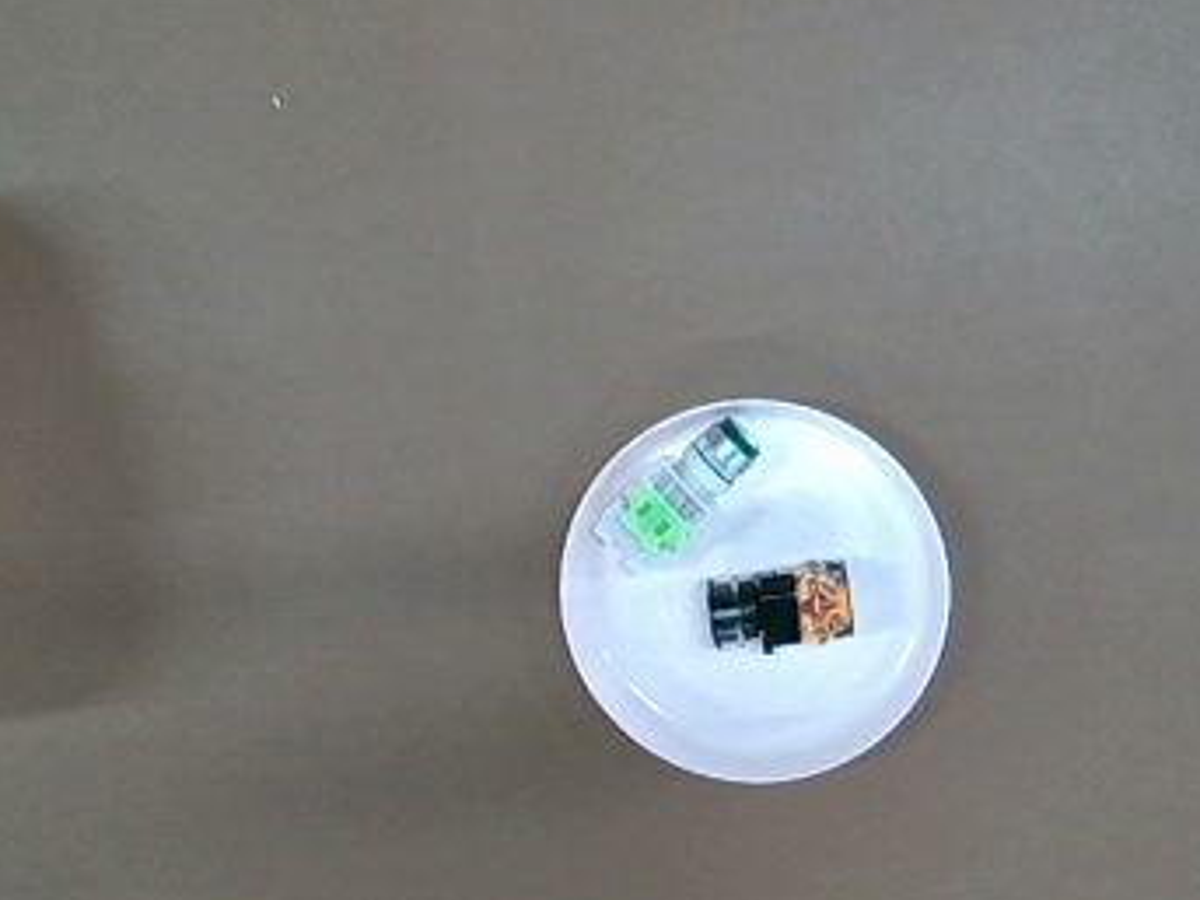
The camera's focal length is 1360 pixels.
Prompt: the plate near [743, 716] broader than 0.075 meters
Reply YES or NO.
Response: YES

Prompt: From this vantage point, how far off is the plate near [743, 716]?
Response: The depth is 26.2 inches.

